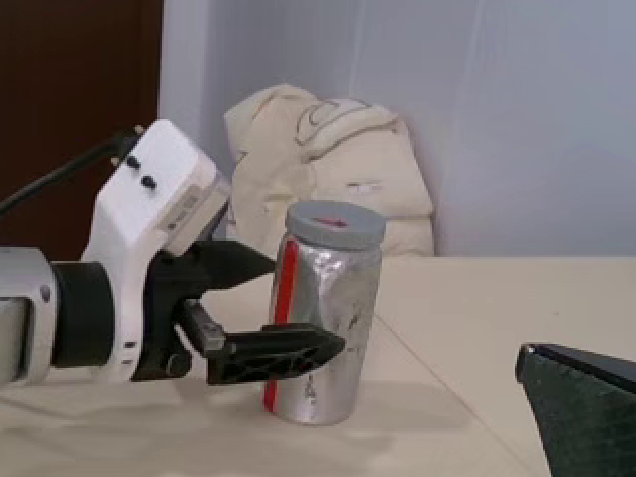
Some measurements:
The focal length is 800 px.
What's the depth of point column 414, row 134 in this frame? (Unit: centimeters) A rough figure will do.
118 centimeters
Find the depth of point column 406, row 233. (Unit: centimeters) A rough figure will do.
111 centimeters
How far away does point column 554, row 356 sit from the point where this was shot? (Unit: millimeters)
102 millimeters
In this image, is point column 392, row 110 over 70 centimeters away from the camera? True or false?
true
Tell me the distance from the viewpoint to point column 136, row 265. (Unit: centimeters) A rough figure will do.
31 centimeters
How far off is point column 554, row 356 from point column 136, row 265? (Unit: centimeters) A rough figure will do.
23 centimeters
